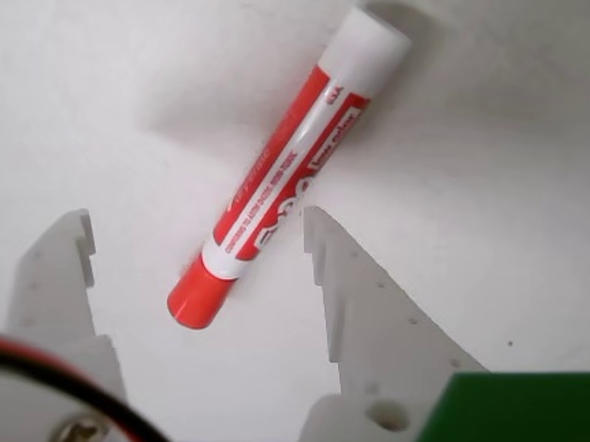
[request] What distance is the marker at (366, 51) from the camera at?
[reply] The camera is 10.8 cm from the marker at (366, 51).
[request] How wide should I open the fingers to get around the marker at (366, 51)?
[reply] roughly 1.4 cm
